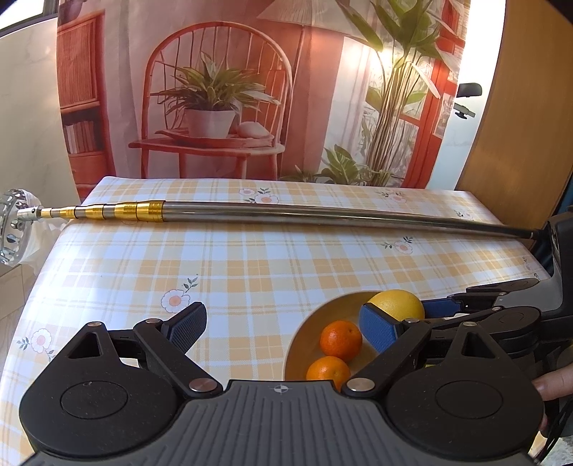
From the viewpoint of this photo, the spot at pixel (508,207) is 52 centimeters away.
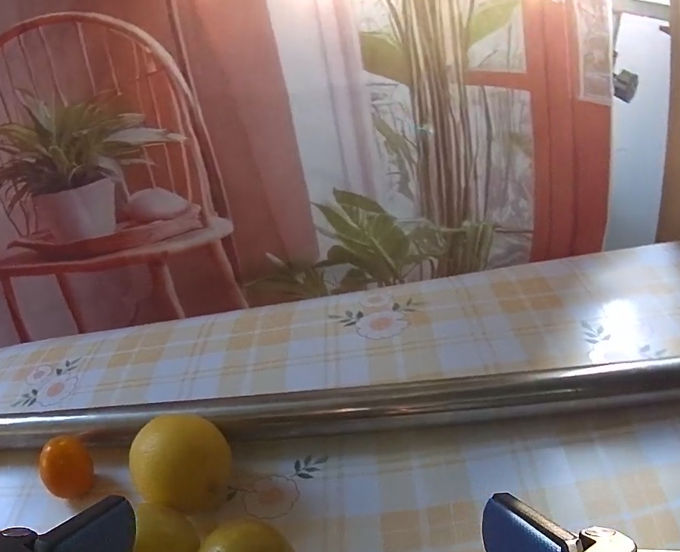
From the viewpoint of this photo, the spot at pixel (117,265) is 76 centimeters away.
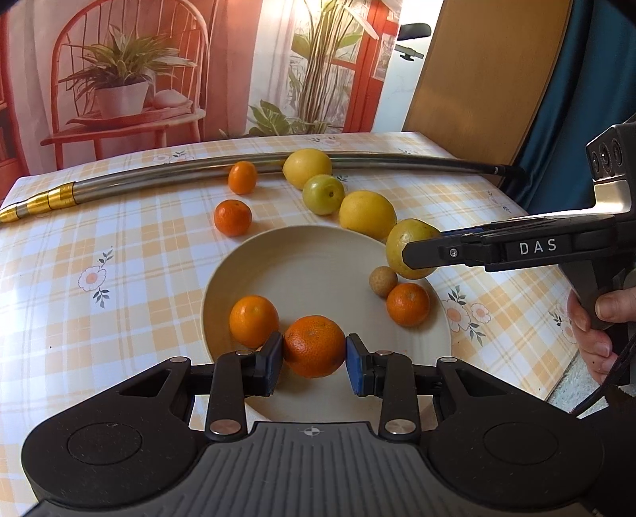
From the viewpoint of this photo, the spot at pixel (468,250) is 16 centimeters away.
